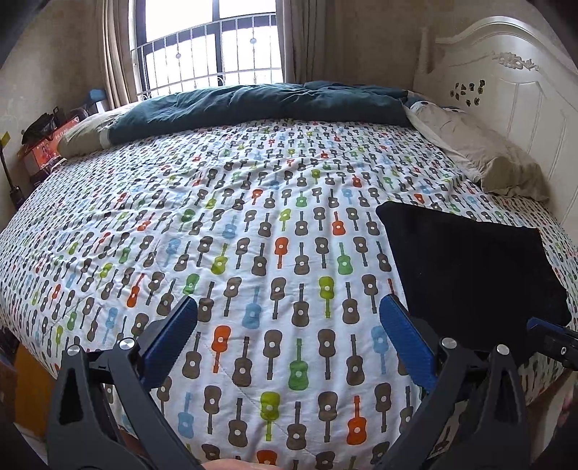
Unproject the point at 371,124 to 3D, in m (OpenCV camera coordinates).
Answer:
(0.292, -0.384, 0.683)

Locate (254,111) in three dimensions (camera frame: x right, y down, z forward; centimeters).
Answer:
(-11.7, -41.1, 66.2)

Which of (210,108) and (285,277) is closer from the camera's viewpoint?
(285,277)

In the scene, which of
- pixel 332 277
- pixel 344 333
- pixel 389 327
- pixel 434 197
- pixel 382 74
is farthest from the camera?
pixel 382 74

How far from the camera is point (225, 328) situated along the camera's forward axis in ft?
0.647

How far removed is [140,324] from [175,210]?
0.198 m

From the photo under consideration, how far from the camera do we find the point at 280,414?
141 mm

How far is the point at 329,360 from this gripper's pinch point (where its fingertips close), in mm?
97

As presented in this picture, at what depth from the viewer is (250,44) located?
119.6 cm

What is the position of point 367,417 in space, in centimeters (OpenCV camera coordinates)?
(6.8, 15.7, 13.2)

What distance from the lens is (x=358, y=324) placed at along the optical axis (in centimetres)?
19.7

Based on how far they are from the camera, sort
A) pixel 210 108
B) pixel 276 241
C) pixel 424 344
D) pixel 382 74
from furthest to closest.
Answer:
pixel 382 74 > pixel 210 108 > pixel 276 241 > pixel 424 344

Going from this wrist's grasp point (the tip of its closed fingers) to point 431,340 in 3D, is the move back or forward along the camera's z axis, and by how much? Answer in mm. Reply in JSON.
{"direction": "back", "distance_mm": 63}

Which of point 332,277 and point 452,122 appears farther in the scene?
point 452,122

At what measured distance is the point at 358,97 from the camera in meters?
0.683

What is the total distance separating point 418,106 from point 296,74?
884mm

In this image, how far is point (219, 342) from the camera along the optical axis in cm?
18.7

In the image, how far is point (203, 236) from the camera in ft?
0.940

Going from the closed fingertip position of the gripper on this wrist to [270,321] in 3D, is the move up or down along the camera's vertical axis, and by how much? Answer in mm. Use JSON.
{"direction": "down", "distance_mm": 51}

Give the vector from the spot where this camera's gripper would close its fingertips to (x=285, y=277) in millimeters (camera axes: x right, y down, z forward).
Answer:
(-3, 13, 112)

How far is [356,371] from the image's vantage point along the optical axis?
16.4cm

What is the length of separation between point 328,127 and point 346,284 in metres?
0.567

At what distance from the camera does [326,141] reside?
54.1cm

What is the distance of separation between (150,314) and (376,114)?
2.812ft

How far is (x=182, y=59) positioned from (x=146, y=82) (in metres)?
0.443

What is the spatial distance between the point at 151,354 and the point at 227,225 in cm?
25.4

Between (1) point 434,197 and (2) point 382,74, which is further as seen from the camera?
(2) point 382,74
